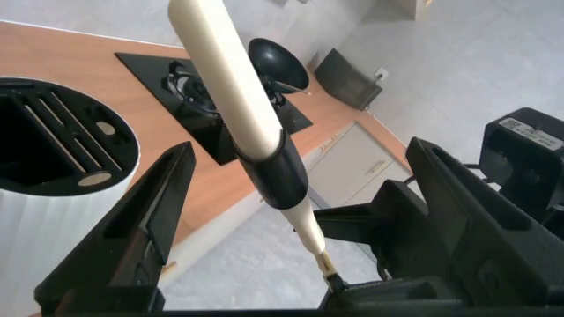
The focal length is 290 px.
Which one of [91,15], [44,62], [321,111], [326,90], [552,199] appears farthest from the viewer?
[326,90]

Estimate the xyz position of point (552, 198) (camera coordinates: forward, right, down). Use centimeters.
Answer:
(16.7, 16.0, 2.1)

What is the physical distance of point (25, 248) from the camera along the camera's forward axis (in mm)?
230

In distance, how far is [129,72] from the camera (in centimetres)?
69.7

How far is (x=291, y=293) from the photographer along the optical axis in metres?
1.63

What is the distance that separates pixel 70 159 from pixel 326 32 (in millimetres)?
1620

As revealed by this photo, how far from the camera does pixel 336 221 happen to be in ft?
0.65

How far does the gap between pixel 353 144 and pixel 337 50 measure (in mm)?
625

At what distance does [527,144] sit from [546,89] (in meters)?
1.76

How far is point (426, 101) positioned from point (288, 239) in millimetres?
1208

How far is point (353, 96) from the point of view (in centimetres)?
168.9

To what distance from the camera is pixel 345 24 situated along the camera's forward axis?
5.503 ft

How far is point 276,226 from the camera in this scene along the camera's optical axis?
1.91 m

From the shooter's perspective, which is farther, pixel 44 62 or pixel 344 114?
pixel 344 114

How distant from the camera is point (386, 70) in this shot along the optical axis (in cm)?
171.4

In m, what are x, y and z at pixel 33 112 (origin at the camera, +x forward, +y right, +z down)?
(0.231, -0.206, -0.042)

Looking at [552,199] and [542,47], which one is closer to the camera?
[552,199]
